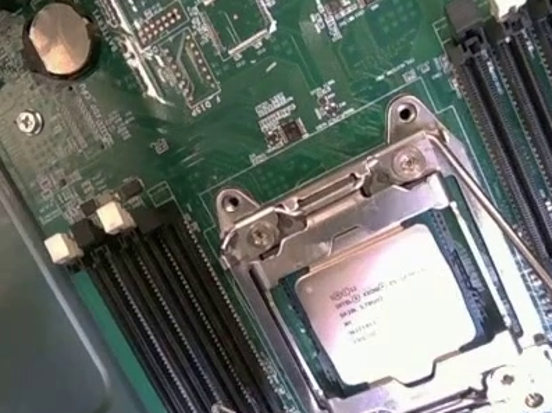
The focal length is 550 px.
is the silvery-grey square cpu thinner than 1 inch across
nope
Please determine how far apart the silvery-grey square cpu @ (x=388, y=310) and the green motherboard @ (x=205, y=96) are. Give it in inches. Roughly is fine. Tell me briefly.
About 3 inches apart.
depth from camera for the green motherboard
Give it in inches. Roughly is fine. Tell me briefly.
Depth: 6 inches.
